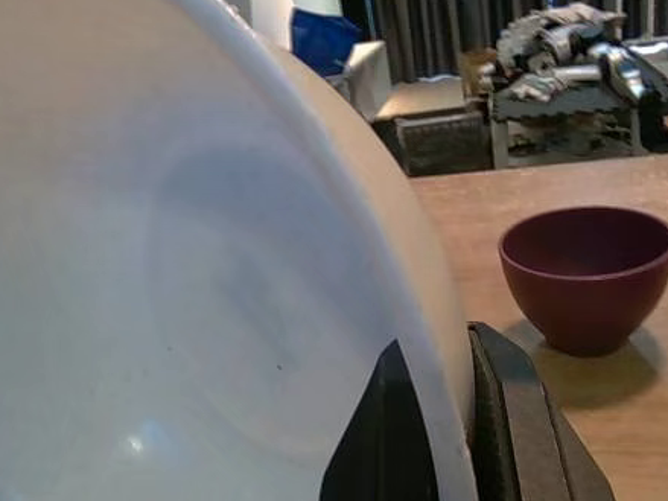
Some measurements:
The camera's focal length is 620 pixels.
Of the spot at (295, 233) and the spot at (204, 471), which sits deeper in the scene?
the spot at (204, 471)
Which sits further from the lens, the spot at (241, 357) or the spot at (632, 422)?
the spot at (632, 422)
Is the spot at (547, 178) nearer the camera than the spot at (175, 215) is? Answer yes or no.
no
